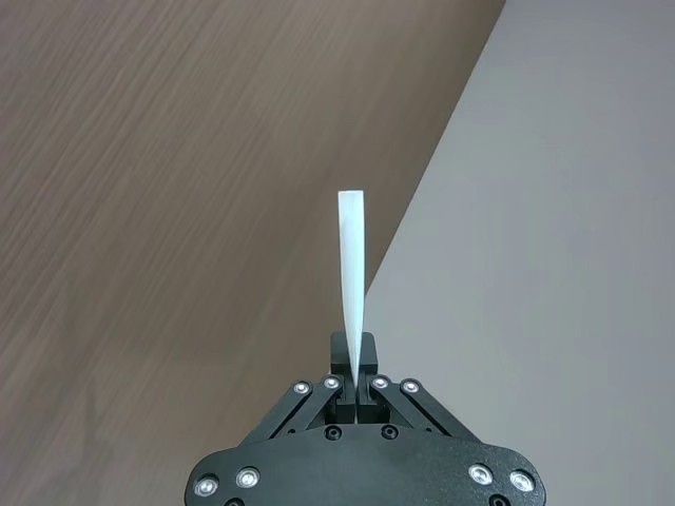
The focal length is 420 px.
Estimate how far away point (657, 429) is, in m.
0.520
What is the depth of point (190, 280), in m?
0.381
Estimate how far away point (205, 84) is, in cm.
31.0
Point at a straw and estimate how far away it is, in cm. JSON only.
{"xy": [350, 274], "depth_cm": 15.8}
